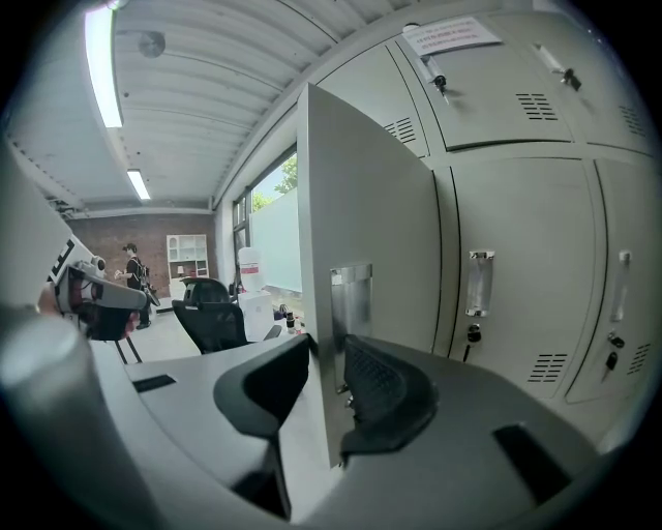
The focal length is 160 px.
the door at [372, 207] distance from viewpoint ... 12 centimetres
est. distance the spot at pixel [279, 254] to the door at [372, 207] ... 213 centimetres
less depth (the spot at pixel [279, 254] vs the spot at pixel [403, 249]) ... The spot at pixel [403, 249]
the spot at pixel [427, 223] depth (from camera) ... 17 centimetres
